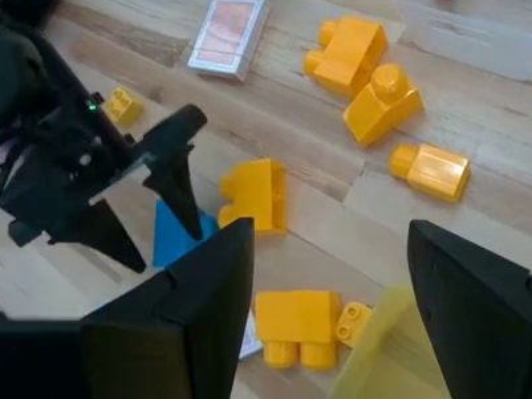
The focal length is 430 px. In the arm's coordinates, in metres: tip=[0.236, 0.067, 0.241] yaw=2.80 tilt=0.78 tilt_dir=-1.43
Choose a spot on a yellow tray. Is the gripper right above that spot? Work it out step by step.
Yellow tray: at (390, 370)
Going straight down, the gripper lands at: (443, 279)
Error right in the image ≈ -0.044 m
Error up in the image ≈ -0.067 m
Image right, in the arm's axes = (cos(yaw), sin(yaw)) = (cos(2.80), sin(2.80)) = (-0.942, 0.335)
Image up, in the arm's axes = (-sin(yaw), cos(yaw)) = (-0.335, -0.942)
Move = error right · image right + error up · image up = -0.044 · (-0.942, 0.335) + (-0.067) · (-0.335, -0.942) = (0.064, 0.048) m
Target = tip + move = (0.236, 0.067) + (0.064, 0.048) = (0.300, 0.115) m
Distance to move = √(0.064² + 0.048²) = 0.080 m
Lined up (within 0.02 m)? 0.080 ≥ 0.02, so no
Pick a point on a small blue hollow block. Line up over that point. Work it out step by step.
Small blue hollow block: at (175, 241)
Going straight down, the gripper lands at: (443, 279)
Error right in the image ≈ -0.224 m
Error up in the image ≈ 0.035 m
Image right, in the arm's axes = (cos(yaw), sin(yaw)) = (cos(2.80), sin(2.80)) = (-0.942, 0.335)
Image up, in the arm's axes = (-sin(yaw), cos(yaw)) = (-0.335, -0.942)
Move = error right · image right + error up · image up = -0.224 · (-0.942, 0.335) + 0.035 · (-0.335, -0.942) = (0.199, -0.108) m
Target = tip + move = (0.236, 0.067) + (0.199, -0.108) = (0.435, -0.041) m
Distance to move = √(0.199² + (-0.108)²) = 0.226 m
Already lined up (within 0.02 m)? 0.226 ≥ 0.02, so no
